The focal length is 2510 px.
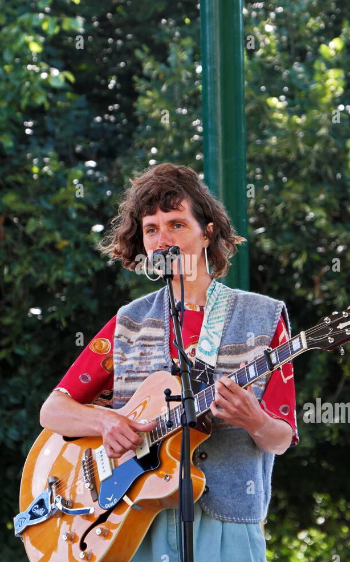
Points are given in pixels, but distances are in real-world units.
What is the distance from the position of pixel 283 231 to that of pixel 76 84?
9.25ft

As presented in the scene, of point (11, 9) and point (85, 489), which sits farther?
point (11, 9)

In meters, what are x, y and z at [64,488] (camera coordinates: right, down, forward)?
(-0.31, 0.58, 7.01)

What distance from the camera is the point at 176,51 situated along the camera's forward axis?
576 inches

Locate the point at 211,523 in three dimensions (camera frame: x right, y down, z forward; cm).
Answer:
(9, 58, 600)

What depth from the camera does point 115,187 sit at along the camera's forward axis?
48.7 ft

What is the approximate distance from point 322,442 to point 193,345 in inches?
365

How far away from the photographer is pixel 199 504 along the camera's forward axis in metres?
6.03

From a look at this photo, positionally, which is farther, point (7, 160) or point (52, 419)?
point (7, 160)

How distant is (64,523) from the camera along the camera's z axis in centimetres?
693

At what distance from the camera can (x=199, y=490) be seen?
5.97 meters

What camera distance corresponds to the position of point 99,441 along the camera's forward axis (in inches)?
275

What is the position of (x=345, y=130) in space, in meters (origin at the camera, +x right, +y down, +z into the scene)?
(0.96, -0.84, 14.09)

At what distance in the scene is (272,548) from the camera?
16620mm

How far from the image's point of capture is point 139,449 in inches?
257

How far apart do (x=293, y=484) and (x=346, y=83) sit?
2761 mm

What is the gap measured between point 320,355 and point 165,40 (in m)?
2.61

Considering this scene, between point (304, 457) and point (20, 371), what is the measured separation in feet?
7.06

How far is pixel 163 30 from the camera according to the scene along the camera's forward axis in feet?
51.8

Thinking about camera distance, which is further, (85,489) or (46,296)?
(46,296)

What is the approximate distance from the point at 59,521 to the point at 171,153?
25.3 ft
